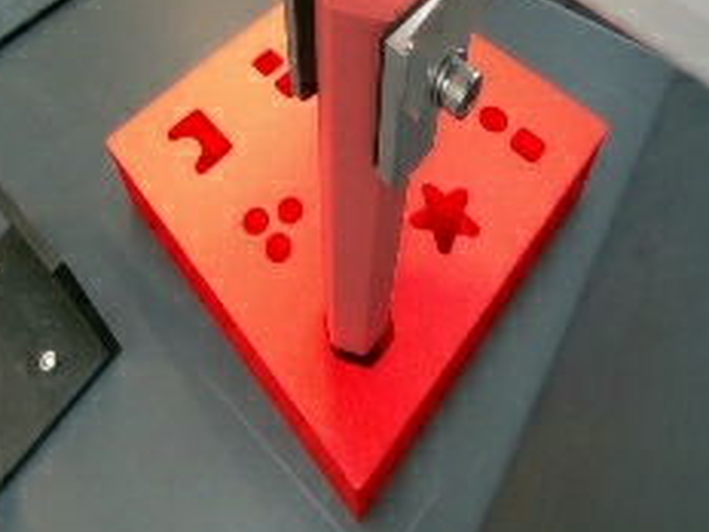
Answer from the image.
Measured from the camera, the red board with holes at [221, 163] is 296 mm away.
